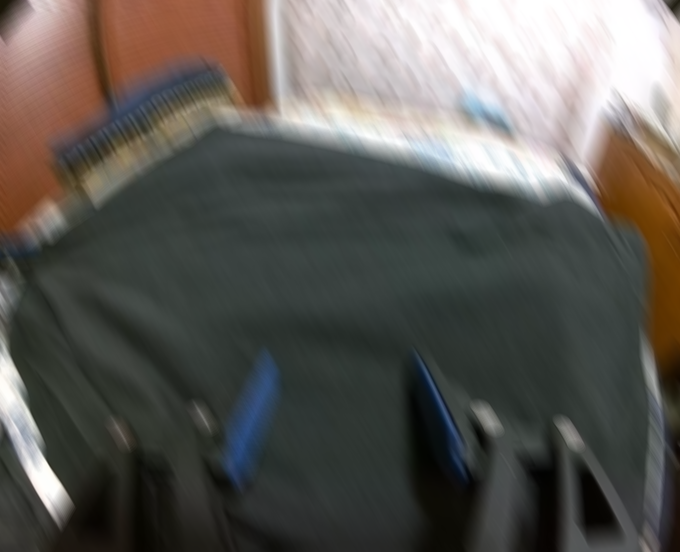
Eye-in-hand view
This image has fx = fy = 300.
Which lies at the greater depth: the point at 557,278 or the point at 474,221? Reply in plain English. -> It would be the point at 474,221.
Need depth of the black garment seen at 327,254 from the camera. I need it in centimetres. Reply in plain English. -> Depth: 17.2cm.
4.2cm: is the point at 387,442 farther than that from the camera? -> Yes.
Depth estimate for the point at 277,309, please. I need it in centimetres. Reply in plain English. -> 13.9cm from the camera.
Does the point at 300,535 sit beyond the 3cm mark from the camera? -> Yes.
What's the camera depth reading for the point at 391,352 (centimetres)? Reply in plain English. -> Maybe 11.7cm.
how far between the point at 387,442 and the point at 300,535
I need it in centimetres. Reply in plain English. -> Best guess: 4.6cm.
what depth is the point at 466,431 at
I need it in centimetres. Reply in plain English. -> Estimated at 6.6cm.
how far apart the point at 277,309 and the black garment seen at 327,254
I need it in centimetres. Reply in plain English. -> Roughly 4.9cm in a straight line.
